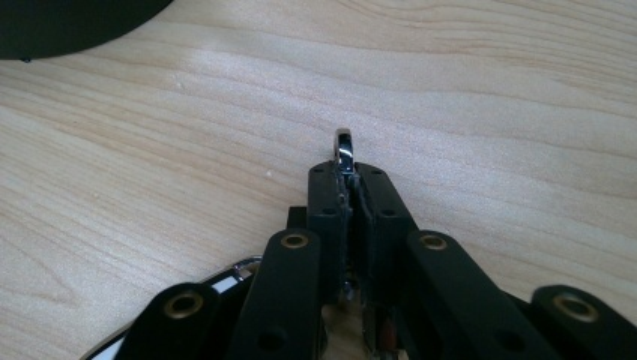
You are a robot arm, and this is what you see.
**Question:** Give me the range from the camera to the point at [217, 152]. (Unit: cm)
**Answer:** Roughly 11.6 cm from the viewpoint.

**Question:** Give me the range from the camera to the point at [29, 24]. (Unit: cm)
**Answer:** Roughly 10.6 cm from the viewpoint.

**Question:** Give me the range from the camera to the point at [334, 41]. (Unit: cm)
**Answer:** Roughly 12.5 cm from the viewpoint.

**Question:** Give me the range from the camera to the point at [116, 177]. (Unit: cm)
**Answer:** Roughly 11.4 cm from the viewpoint.

**Question:** Give me the range from the camera to the point at [169, 299]. (Unit: cm)
**Answer:** Roughly 5.9 cm from the viewpoint.

**Question:** Give me the range from the camera to the point at [214, 176]. (Unit: cm)
**Answer:** Roughly 11.4 cm from the viewpoint.

